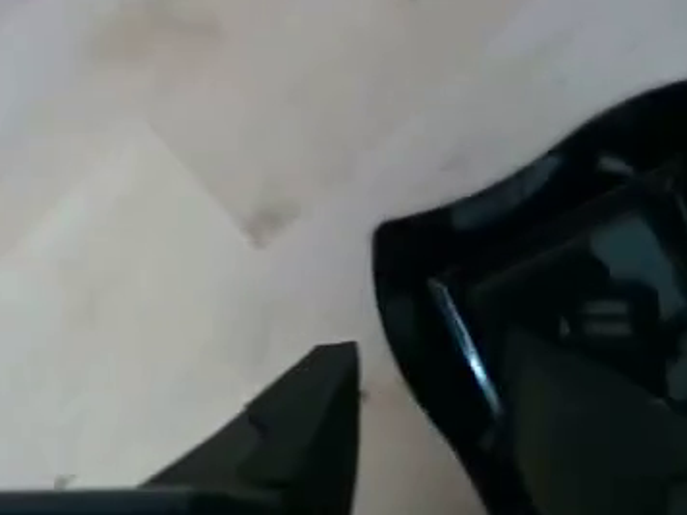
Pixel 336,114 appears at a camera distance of 157 millimeters.
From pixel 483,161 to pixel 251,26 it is 68 millimeters.
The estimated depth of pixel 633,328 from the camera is 141 millimeters.
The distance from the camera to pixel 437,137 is 154 millimeters.
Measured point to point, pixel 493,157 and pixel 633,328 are 52 millimeters apart.
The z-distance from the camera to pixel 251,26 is 159 millimeters.
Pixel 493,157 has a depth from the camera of 152 millimeters.
